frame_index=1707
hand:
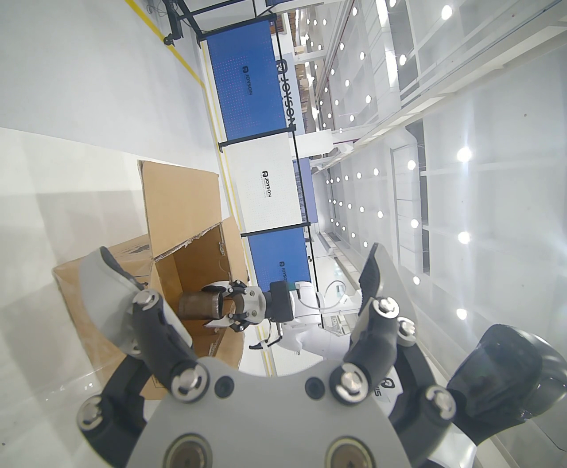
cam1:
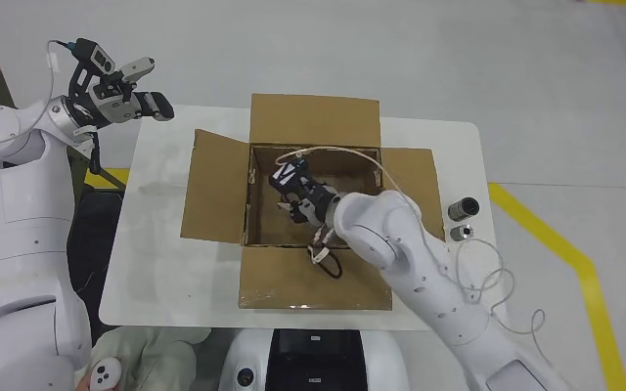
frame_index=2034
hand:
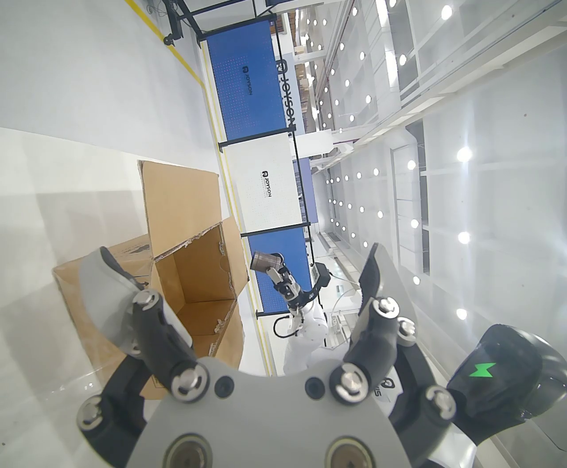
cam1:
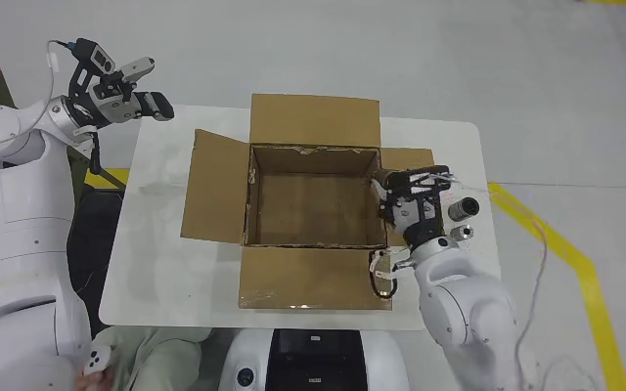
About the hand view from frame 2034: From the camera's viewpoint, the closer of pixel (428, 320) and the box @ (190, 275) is the box @ (190, 275).
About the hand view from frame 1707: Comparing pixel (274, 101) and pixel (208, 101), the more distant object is pixel (208, 101).
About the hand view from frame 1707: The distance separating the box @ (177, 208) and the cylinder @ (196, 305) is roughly 0.20 m.
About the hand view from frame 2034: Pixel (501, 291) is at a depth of 3.21 m.
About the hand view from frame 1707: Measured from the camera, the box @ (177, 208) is 0.27 m away.
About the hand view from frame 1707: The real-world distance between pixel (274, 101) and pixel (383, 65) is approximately 3.95 m.
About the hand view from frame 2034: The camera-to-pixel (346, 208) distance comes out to 7.74 m.
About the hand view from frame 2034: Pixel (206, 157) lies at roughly 2.45 m from the camera.
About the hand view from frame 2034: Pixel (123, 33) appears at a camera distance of 1.25 m.
